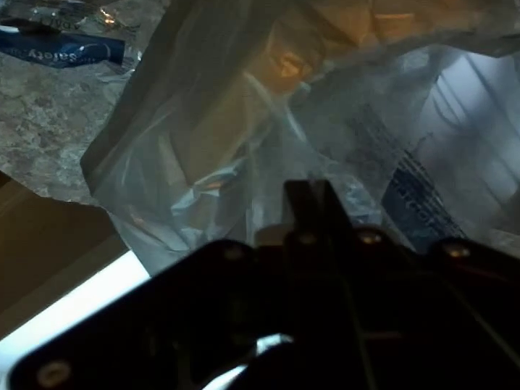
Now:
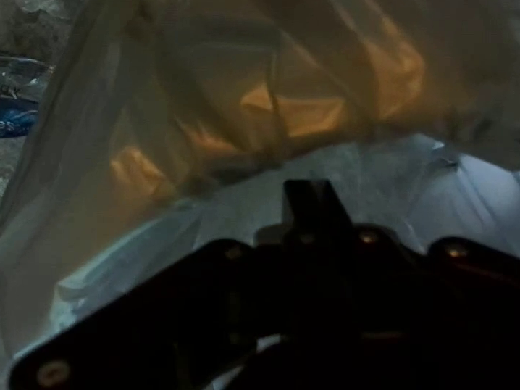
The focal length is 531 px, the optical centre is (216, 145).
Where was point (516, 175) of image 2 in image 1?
[480, 75]
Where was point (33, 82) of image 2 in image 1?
[85, 20]
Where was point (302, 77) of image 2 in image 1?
[390, 2]
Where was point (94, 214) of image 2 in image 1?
[259, 88]
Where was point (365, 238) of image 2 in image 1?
on the gripper
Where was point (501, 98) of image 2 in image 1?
[497, 13]
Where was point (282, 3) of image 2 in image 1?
out of view
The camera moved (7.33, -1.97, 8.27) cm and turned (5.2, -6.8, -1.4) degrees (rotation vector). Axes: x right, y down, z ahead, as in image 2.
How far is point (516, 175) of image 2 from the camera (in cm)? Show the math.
Same point in image 1: (480, 75)
Lens distortion: small
With the camera's turn undone = (480, 75) rotated by (-5.2, 6.8, 1.4) degrees = (563, 128)
Parallax in x = 563 - 516 = 47 px
Pixels from centre = 563 - 216 = 347 px
Depth = (focal length * move right - pixels from centre * move ahead) / parallax = (531 * 7.33 - 347 * 8.27) / 47 = (3892.23 - 2869.69) / 47 = 1022.54 / 47 = 21.8 cm
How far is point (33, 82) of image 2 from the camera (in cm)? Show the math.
Same point in image 1: (85, 20)
Lens distortion: small
With the camera's turn undone = (85, 20) rotated by (-5.2, 6.8, 1.4) degrees = (154, 70)
Parallax in x = 154 - 33 = 121 px
Pixels from centre = 154 - 216 = -62 px
Depth = (focal length * move right - pixels from centre * move ahead) / parallax = (531 * 7.33 - (-62) * 8.27) / 121 = (3892.23 - (-512.74)) / 121 = 4404.97 / 121 = 36.4 cm
